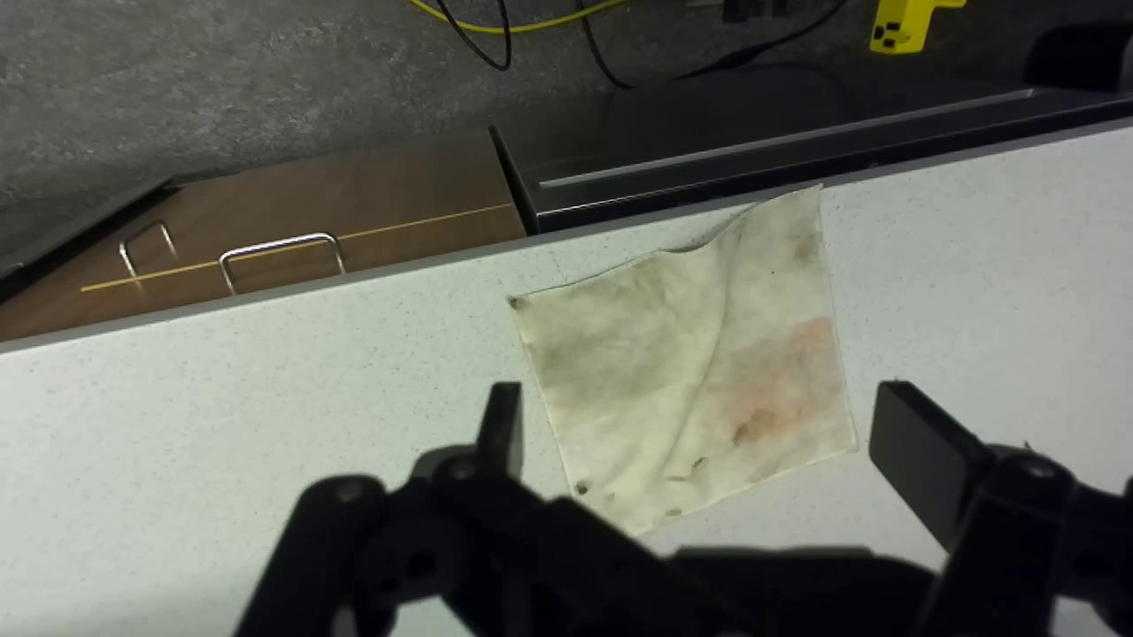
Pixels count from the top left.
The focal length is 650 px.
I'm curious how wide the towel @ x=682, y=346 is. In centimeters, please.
27.4

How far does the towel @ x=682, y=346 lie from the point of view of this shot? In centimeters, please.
58.1

